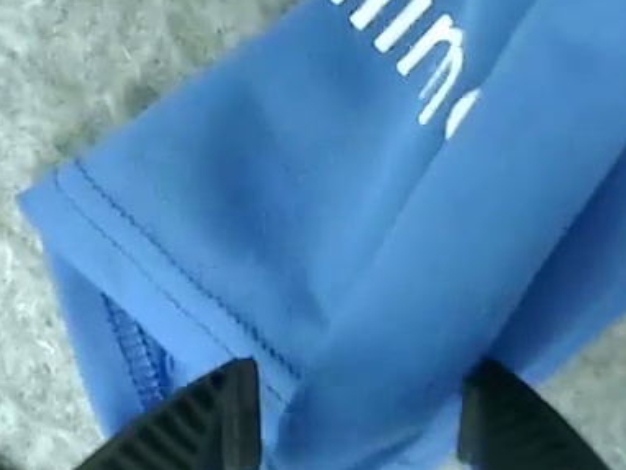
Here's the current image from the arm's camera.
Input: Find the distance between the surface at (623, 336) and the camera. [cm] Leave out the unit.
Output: 16.2
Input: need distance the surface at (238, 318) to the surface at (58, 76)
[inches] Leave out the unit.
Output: 2.7
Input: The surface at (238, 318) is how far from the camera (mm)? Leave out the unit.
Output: 157
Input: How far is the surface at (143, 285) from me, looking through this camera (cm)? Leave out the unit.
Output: 16.0
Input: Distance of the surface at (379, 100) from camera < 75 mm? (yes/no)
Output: No.
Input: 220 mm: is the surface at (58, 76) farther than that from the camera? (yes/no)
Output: No.
